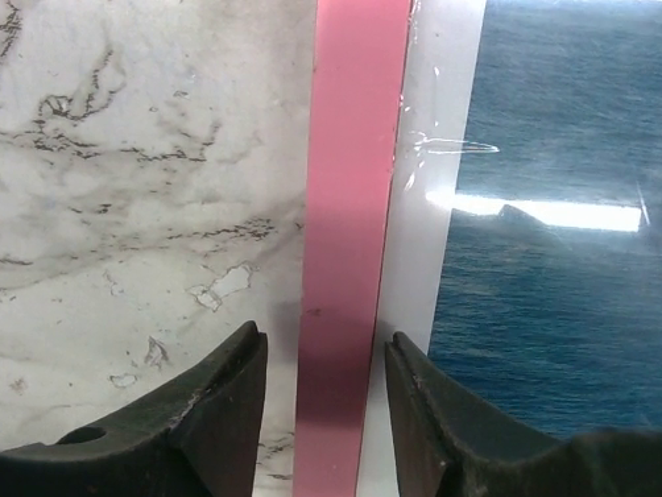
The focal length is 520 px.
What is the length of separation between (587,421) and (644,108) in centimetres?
9.5

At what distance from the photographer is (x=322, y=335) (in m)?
0.141

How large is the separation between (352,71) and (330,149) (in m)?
0.018

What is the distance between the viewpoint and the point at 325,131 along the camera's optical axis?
12.3cm

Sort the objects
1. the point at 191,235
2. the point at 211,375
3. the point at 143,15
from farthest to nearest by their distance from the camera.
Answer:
the point at 191,235
the point at 143,15
the point at 211,375

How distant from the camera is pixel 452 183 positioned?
0.135 meters

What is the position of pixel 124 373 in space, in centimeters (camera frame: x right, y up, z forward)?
(-6.9, -4.2, 17.1)

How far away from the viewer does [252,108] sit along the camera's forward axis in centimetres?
14.0

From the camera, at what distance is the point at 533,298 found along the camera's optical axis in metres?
0.144

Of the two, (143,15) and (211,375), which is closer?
(211,375)

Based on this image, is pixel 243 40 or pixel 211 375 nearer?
pixel 211 375

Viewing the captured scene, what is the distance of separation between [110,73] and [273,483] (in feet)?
0.476

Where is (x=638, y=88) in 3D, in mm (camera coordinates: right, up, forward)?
(75, 39, 125)

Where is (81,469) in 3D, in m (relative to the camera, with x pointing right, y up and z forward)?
(-0.023, -0.020, 0.047)

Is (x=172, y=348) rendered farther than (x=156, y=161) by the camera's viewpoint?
Yes

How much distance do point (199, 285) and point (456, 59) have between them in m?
0.096

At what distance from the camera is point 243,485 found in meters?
0.110

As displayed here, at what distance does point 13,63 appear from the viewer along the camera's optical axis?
139 mm

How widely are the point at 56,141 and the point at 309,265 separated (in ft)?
0.258

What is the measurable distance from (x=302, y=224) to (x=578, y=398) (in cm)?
10.0

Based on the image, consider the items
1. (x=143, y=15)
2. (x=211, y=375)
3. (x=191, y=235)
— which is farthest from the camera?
(x=191, y=235)

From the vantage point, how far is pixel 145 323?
164mm

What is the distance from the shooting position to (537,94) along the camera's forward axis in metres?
0.127
